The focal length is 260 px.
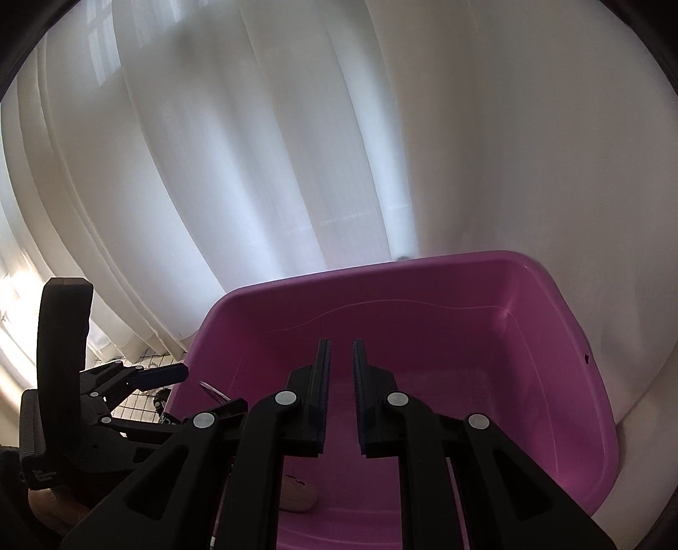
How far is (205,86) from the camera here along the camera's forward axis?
18.6 cm

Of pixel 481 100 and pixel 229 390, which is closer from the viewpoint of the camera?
pixel 481 100

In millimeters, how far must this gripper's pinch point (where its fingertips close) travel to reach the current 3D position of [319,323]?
139

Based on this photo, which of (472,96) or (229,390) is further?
(229,390)

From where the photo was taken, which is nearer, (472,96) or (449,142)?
(472,96)

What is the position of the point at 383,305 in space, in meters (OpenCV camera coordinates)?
(0.041, 0.017, 0.242)

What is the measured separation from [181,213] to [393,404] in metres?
0.282

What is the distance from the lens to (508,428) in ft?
0.719

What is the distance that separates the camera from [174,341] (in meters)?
0.406

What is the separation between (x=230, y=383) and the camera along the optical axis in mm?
251

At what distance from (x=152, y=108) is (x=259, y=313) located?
259mm

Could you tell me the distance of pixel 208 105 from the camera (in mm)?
201

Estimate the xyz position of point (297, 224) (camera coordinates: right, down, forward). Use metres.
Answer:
(-0.050, -0.073, 0.292)

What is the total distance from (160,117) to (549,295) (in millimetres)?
404

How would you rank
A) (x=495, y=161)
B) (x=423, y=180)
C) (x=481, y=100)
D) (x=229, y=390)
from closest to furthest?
(x=481, y=100), (x=495, y=161), (x=423, y=180), (x=229, y=390)

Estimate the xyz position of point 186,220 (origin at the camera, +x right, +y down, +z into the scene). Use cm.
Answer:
(-17.3, -7.5, 24.9)

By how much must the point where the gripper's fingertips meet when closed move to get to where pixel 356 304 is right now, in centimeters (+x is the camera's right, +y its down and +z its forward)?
(1.4, -2.0, 11.6)

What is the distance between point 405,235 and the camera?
0.929ft

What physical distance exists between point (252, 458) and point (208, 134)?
11.75 inches

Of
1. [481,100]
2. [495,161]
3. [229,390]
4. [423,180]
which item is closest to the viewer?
[481,100]

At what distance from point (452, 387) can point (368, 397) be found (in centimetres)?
26.1

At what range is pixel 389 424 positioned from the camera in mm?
70

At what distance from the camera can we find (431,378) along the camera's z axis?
11.84 inches

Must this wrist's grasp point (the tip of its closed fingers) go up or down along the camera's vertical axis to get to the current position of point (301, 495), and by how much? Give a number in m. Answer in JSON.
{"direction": "down", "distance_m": 0.192}

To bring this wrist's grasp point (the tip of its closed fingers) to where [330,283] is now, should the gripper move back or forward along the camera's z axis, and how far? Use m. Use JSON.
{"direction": "forward", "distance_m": 0.105}

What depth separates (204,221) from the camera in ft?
0.871
